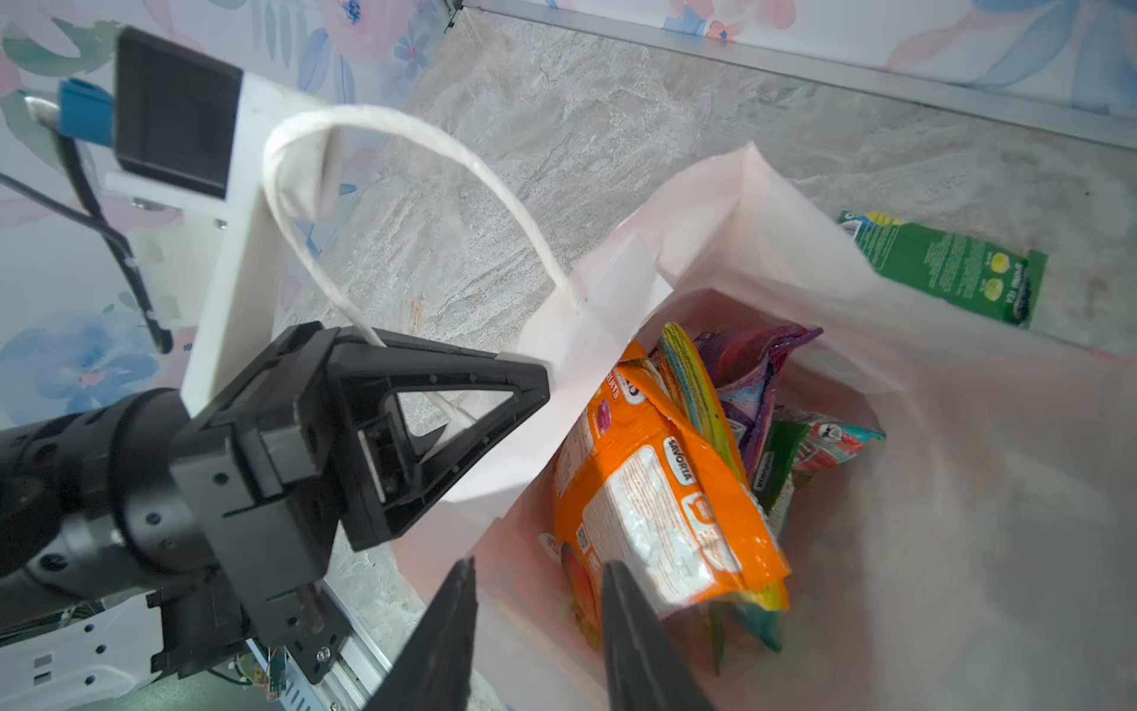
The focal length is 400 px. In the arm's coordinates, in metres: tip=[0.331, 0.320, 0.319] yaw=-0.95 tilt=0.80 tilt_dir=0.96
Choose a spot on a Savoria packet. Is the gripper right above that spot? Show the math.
Savoria packet: pixel (653, 512)
Going straight down, the gripper lands at: (606, 527)
Gap right in the image ≈ 0.023 m
Gap up in the image ≈ 0.008 m
Image right, in the arm's axes = (cos(yaw), sin(yaw)) = (cos(-0.95), sin(-0.95)) = (0.582, -0.813)
Image up, in the arm's axes = (-sin(yaw), cos(yaw)) = (0.813, 0.582)
Move = gap right × image right + gap up × image up = 0.023 × (0.582, -0.813) + 0.008 × (0.813, 0.582) = (0.020, -0.014) m
New position = tip + move = (0.331, 0.320) + (0.020, -0.014) = (0.351, 0.306) m
Length of the move = √(0.020² + (-0.014)²) = 0.024 m
Lined up (within 0.02 m)? 0.024 ≥ 0.02, so no
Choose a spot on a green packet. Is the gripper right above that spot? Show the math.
Green packet: pixel (948, 271)
Going straight down, the gripper lands at: (606, 527)
Gap right in the image ≈ 0.246 m
Gap up in the image ≈ 0.162 m
Image right, in the arm's axes = (cos(yaw), sin(yaw)) = (cos(-0.95), sin(-0.95)) = (0.582, -0.813)
Image up, in the arm's axes = (-sin(yaw), cos(yaw)) = (0.813, 0.582)
Move = gap right × image right + gap up × image up = 0.246 × (0.582, -0.813) + 0.162 × (0.813, 0.582) = (0.275, -0.106) m
New position = tip + move = (0.331, 0.320) + (0.275, -0.106) = (0.606, 0.214) m
Length of the move = √(0.275² + (-0.106)²) = 0.295 m
Lined up (within 0.02 m)? 0.295 ≥ 0.02, so no
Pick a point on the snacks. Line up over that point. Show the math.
Snacks: pixel (760, 362)
Going straight down, the gripper lands at: (606, 527)
Gap right in the image ≈ 0.079 m
Gap up in the image ≈ 0.075 m
Image right, in the arm's axes = (cos(yaw), sin(yaw)) = (cos(-0.95), sin(-0.95)) = (0.582, -0.813)
Image up, in the arm's axes = (-sin(yaw), cos(yaw)) = (0.813, 0.582)
Move = gap right × image right + gap up × image up = 0.079 × (0.582, -0.813) + 0.075 × (0.813, 0.582) = (0.107, -0.021) m
New position = tip + move = (0.331, 0.320) + (0.107, -0.021) = (0.438, 0.299) m
Length of the move = √(0.107² + (-0.021)²) = 0.109 m
Already lined up (within 0.02 m)? 0.109 ≥ 0.02, so no
